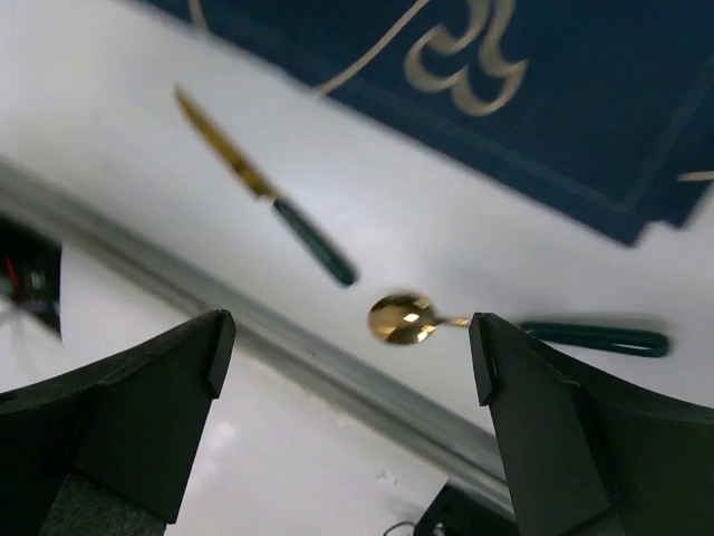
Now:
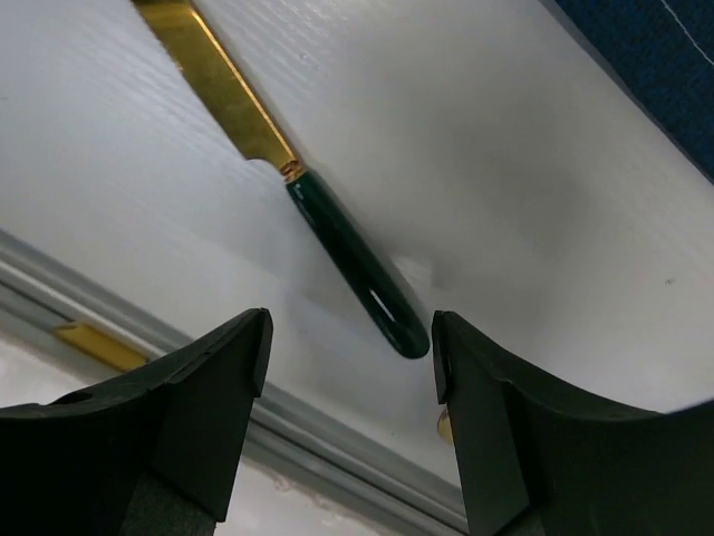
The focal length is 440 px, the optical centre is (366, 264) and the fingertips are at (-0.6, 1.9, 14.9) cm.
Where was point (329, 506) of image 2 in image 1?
[341, 411]
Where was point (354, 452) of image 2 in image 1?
[358, 380]
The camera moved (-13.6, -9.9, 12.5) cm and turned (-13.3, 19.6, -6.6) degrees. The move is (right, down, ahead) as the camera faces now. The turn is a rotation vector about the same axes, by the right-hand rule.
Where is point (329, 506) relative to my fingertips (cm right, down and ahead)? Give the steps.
Match in image 1: (341, 411)
Lens distortion: small
Without the rotation = (341, 411) rotated by (13.3, -19.6, 6.6) degrees = (174, 298)
Parallax in y = 298 − 506 = -208 px
Pixels from centre = 298 − 264 = 34 px
Depth = (focal length × move down − pixels from centre × move ahead) / parallax = (440 × (-9.9) − 34 × 12.5) / (-208) = (-4356 − 425) / (-208) = -4781 / (-208) = 23.0 cm
Right of the camera ≈ -2.0 cm
Down from the camera ≈ 12.8 cm
From the fingertips = (right, down, depth) − fingertips = (-2.0, 12.8, 23.0) − (-0.6, 1.9, 14.9) = (-1.4, 10.9, 8.1) cm
Between the fingers? no
